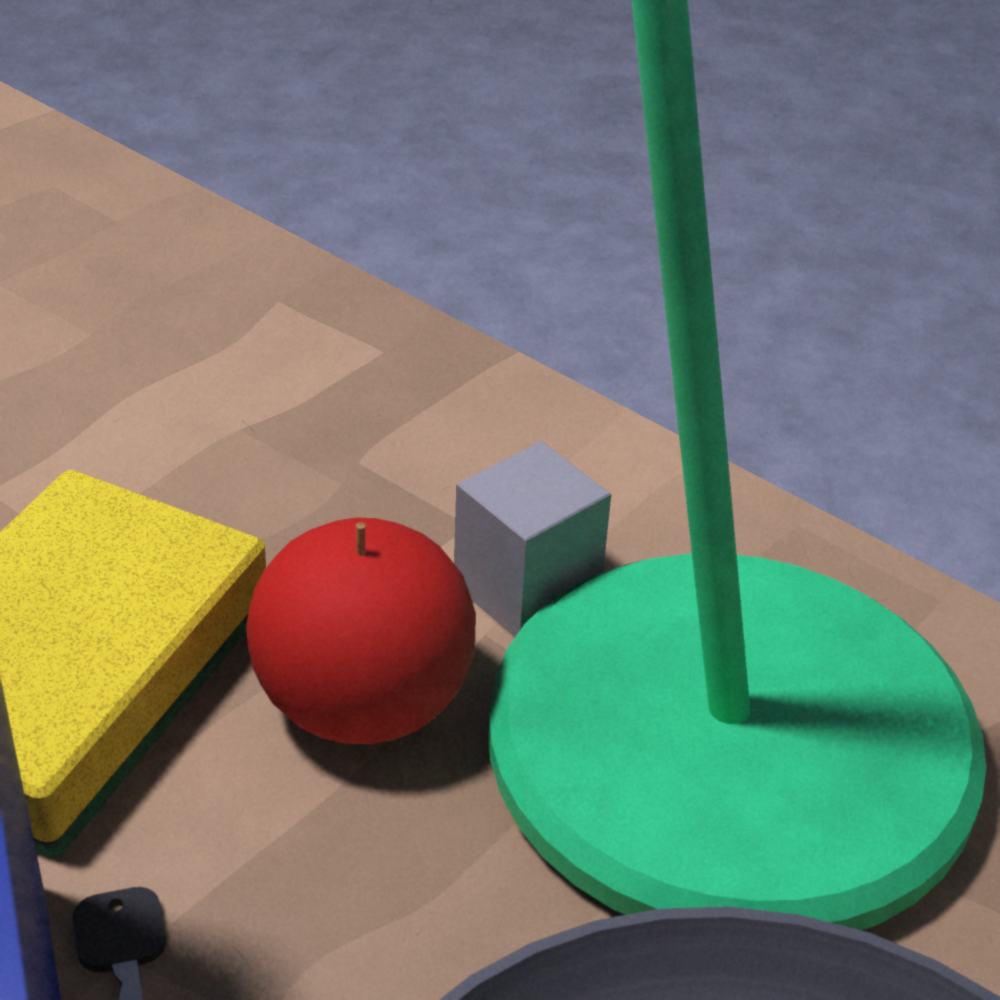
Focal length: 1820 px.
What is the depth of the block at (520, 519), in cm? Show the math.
Physical size ≈ 4.5 cm
Edge pixels: (484, 470), (570, 586)
Size in pixels = √((570 − 484)² + (586 − 470)²) = 144 px
Depth = focal length × physical size ÷ size in pixels = 1820 × 4.5 ÷ 144 = 56.9 cm
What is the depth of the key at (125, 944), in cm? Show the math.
Physical size ≈ 2.2 cm
Edge pixels: (77, 953), (165, 938)
Size in pixels = √((165 − 77)² + (953 − 938)²) = 89 px
Depth = focal length × physical size ÷ size in pixels = 1820 × 2.2 ÷ 89 = 45.0 cm
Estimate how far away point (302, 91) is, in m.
2.50
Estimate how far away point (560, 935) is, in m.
0.43
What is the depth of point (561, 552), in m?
0.55
